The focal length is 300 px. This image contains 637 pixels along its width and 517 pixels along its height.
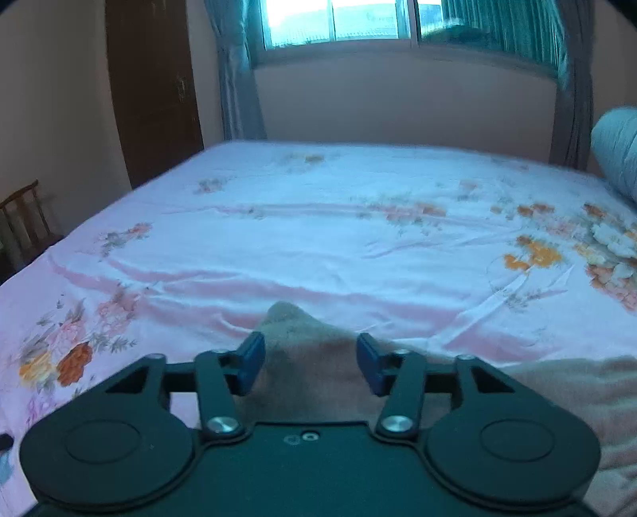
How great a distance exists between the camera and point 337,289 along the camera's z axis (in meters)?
0.280

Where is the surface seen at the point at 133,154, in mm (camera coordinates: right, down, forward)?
(-1239, -825, 1649)

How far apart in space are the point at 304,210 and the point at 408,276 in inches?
8.48

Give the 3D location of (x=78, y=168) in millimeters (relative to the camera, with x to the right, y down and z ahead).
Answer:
(-1552, -697, 1409)

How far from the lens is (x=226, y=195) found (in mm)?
550

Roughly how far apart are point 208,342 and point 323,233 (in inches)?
8.03

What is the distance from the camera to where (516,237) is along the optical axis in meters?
0.336

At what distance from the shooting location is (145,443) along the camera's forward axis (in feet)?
0.152

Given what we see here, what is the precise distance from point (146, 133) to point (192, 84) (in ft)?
1.626

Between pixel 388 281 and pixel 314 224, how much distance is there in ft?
0.518

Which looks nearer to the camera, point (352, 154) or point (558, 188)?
point (558, 188)

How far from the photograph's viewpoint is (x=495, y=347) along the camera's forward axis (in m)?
0.202

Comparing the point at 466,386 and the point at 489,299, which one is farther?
the point at 489,299

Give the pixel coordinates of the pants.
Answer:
[311, 358]

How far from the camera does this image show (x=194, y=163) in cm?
80.0

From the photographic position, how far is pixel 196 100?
1.331 meters

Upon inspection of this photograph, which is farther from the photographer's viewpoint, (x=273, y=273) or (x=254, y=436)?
(x=273, y=273)

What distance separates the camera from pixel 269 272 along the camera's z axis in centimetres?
31.6
